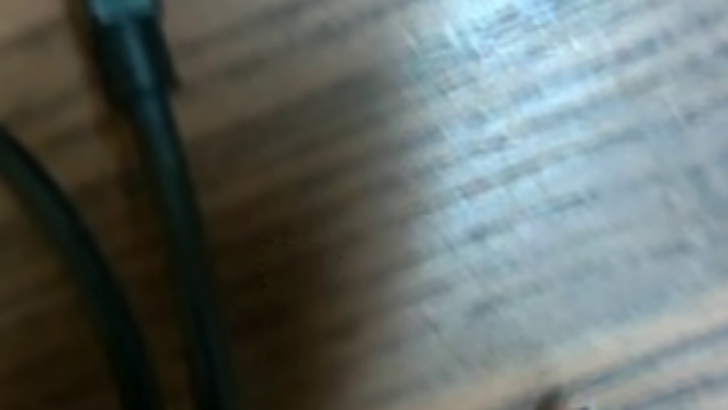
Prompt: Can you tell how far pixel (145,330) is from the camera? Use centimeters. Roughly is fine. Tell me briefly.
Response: Pixel (145,330) appears at a camera distance of 10 cm.

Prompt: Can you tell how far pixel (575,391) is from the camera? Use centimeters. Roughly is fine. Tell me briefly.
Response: Pixel (575,391) appears at a camera distance of 10 cm.

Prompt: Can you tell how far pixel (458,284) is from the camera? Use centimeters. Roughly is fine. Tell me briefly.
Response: Pixel (458,284) appears at a camera distance of 10 cm.

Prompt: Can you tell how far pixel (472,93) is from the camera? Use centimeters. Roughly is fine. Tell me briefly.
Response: Pixel (472,93) appears at a camera distance of 10 cm.

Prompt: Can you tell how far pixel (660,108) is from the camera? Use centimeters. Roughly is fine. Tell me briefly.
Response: Pixel (660,108) appears at a camera distance of 10 cm.

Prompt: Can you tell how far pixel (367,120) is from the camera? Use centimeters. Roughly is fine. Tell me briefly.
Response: Pixel (367,120) appears at a camera distance of 10 cm.

